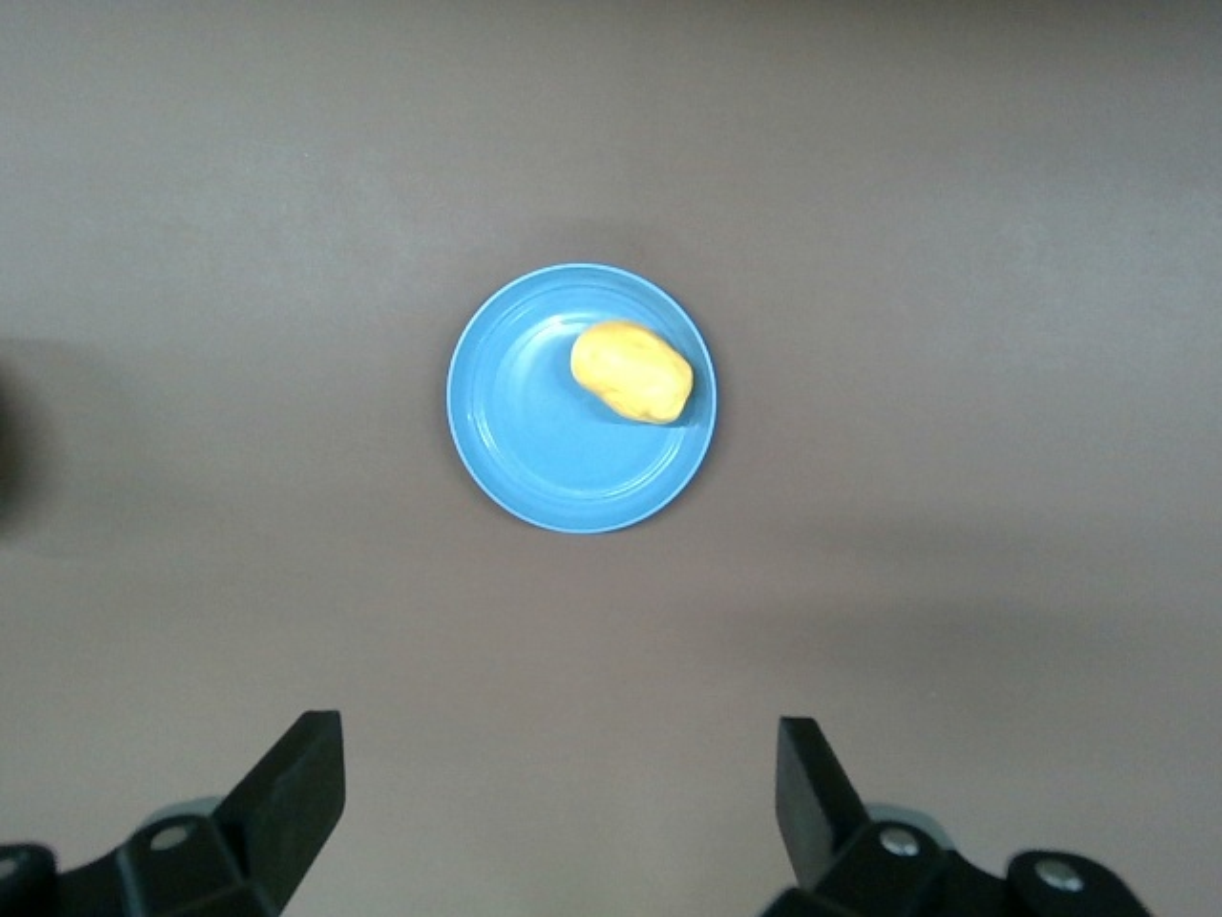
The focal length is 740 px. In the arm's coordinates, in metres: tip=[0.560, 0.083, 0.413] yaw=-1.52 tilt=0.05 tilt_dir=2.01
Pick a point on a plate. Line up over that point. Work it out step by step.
Plate: pixel (569, 467)
Spot straight below the gripper: (619, 467)
Offset right in the picture ≈ -0.039 m
Offset up in the picture ≈ 0.001 m
Picture right, in the arm's axes = (cos(yaw), sin(yaw)) = (cos(-1.52), sin(-1.52)) = (0.051, -0.999)
Picture up, in the arm's axes = (-sin(yaw), cos(yaw)) = (0.999, 0.051)
Move = offset right × picture right + offset up × picture up = -0.039 × (0.051, -0.999) + 0.001 × (0.999, 0.051) = (-0.001, 0.039) m
Target = tip + move = (0.560, 0.083) + (-0.001, 0.039) = (0.559, 0.122) m
Distance to move = √((-0.001)² + 0.039²) = 0.039 m
Lined up before moving (within 0.02 m)? 0.039 ≥ 0.02, so no
